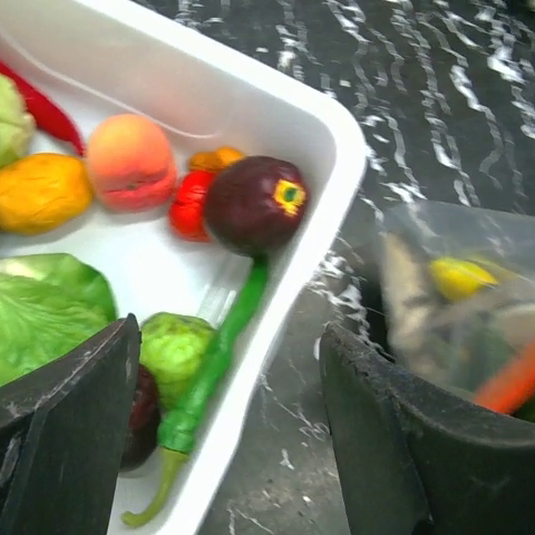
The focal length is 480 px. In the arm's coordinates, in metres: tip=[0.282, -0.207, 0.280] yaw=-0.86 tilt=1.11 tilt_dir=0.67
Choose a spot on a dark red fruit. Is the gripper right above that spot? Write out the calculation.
Dark red fruit: pixel (256, 197)
Where the gripper would land: (211, 362)
Gap right in the picture: about 0.028 m
Gap up in the picture: about 0.106 m
Picture right, in the arm's axes = (cos(yaw), sin(yaw)) = (cos(-0.86), sin(-0.86)) = (0.652, -0.758)
Picture up, in the arm's axes = (-sin(yaw), cos(yaw)) = (0.758, 0.652)
Move = gap right * picture right + gap up * picture up = 0.028 * (0.652, -0.758) + 0.106 * (0.758, 0.652) = (0.099, 0.048) m
Target = tip + move = (0.282, -0.207) + (0.099, 0.048) = (0.381, -0.159) m
Length of the move = sqrt(0.099^2 + 0.048^2) = 0.110 m
Lined up (within 0.02 m)? 0.110 >= 0.02, so no
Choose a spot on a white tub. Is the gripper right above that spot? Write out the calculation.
White tub: pixel (112, 58)
Where the gripper would land: (211, 362)
Gap right in the picture: about -0.079 m
Gap up in the picture: about 0.227 m
Picture right, in the arm's axes = (cos(yaw), sin(yaw)) = (cos(-0.86), sin(-0.86)) = (0.652, -0.758)
Picture up, in the arm's axes = (-sin(yaw), cos(yaw)) = (0.758, 0.652)
Move = gap right * picture right + gap up * picture up = -0.079 * (0.652, -0.758) + 0.227 * (0.758, 0.652) = (0.121, 0.208) m
Target = tip + move = (0.282, -0.207) + (0.121, 0.208) = (0.403, 0.001) m
Length of the move = sqrt(0.121^2 + 0.208^2) = 0.241 m
Lined up (within 0.02 m)? 0.241 >= 0.02, so no
